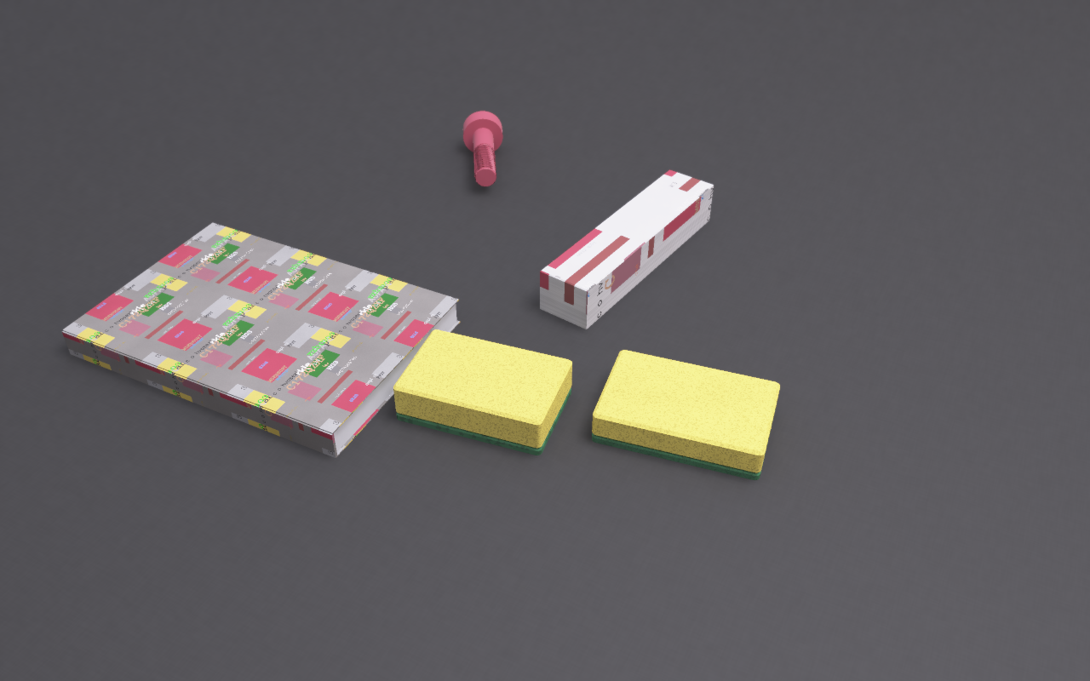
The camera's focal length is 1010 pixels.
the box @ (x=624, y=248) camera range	31 in.
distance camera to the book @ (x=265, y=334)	29 in.
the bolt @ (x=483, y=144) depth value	37 in.
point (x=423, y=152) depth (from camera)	39 in.
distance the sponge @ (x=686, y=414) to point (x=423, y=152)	18 in.
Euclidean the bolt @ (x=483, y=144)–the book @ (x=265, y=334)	12 in.
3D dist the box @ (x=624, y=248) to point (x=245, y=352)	12 in.
